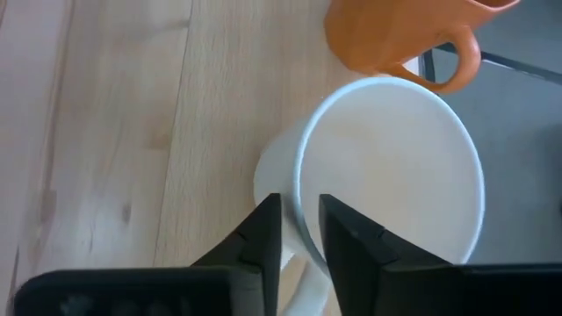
Who is nearer to the camera, the orange mug located at (x=396, y=35) or the shelf board located at (x=115, y=132)?
(A) the orange mug
(B) the shelf board
A
Who is nearer to the camera, the spot at (x=519, y=36) or the spot at (x=120, y=106)?
(A) the spot at (x=120, y=106)
(B) the spot at (x=519, y=36)
A
Who is nearer to the camera, the spot at (x=157, y=161) or the spot at (x=507, y=86)?
(A) the spot at (x=507, y=86)
(B) the spot at (x=157, y=161)
B
Who is nearer to the camera, the spot at (x=198, y=97) or the spot at (x=112, y=24)?
(A) the spot at (x=198, y=97)
(B) the spot at (x=112, y=24)
A
Work out how far the spot at (x=506, y=24) is from the camera's viewpoint.
(A) 3.81 m
(B) 2.07 m
B
In the actual world, the orange mug located at (x=396, y=35) is how far from the shelf board located at (x=115, y=132)?
(A) 0.27 m
(B) 0.43 m
A
Say how far the spot at (x=519, y=36) is from the spot at (x=506, y=24).
(A) 0.14 m
(B) 0.31 m
(C) 0.07 m
(D) 0.03 m
A
